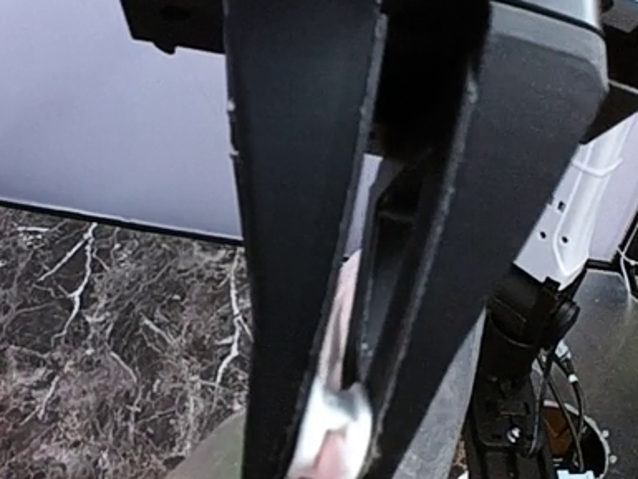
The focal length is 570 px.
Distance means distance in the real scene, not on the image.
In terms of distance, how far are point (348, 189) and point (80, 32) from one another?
2.035 ft

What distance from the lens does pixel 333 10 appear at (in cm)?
6.6

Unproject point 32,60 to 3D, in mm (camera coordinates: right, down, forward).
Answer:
(-340, -214, 595)

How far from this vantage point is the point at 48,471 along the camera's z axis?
0.377m

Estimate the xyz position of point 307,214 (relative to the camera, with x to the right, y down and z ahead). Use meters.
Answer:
(-0.001, -0.003, 0.071)

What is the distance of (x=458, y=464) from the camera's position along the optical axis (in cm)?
45.5

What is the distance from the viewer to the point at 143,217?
2.363 ft

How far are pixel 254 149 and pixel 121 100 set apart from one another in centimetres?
61.9

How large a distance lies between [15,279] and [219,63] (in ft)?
1.061

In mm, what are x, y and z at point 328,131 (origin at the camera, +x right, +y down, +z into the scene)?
(1, -13, 69)

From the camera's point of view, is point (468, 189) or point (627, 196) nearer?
point (468, 189)

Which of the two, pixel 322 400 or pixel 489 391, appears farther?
pixel 489 391

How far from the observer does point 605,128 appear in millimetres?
107

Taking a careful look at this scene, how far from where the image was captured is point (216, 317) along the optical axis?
21.64 inches

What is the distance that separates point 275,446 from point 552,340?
44.0cm

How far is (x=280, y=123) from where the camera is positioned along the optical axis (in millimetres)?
69

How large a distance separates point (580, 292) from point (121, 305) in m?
0.548

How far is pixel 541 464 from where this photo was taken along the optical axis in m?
0.464

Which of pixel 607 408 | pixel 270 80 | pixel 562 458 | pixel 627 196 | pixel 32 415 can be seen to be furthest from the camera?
pixel 627 196

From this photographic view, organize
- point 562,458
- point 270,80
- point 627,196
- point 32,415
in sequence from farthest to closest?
point 627,196 > point 562,458 > point 32,415 > point 270,80

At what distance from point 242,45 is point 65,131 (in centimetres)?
66.6

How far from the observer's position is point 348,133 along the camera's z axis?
6.9cm

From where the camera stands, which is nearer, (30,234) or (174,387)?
(174,387)
